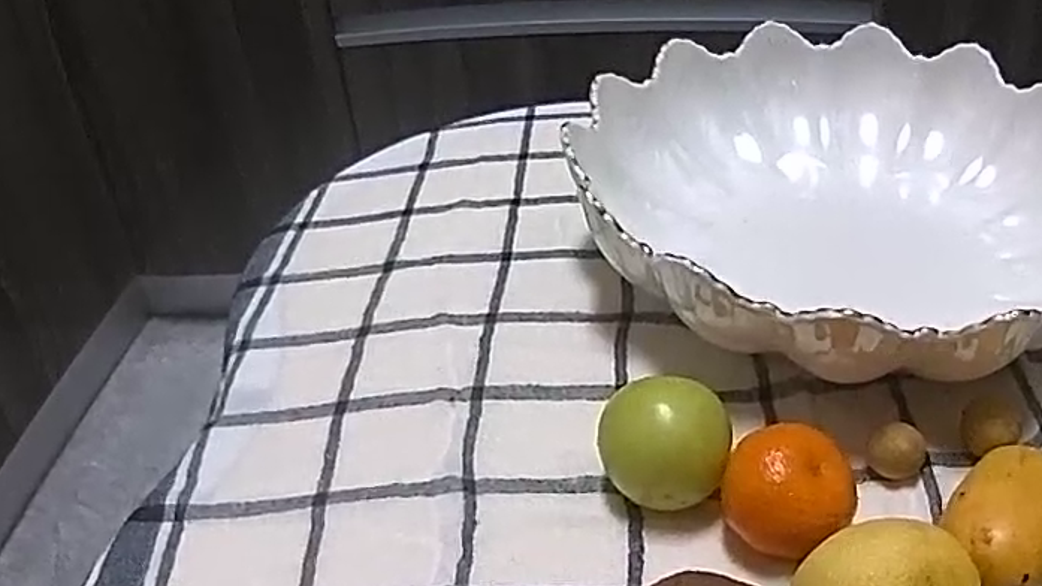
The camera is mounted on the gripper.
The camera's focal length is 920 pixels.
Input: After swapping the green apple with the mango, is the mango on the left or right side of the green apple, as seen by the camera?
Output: Left.
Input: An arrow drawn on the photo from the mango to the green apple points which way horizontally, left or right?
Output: Left.
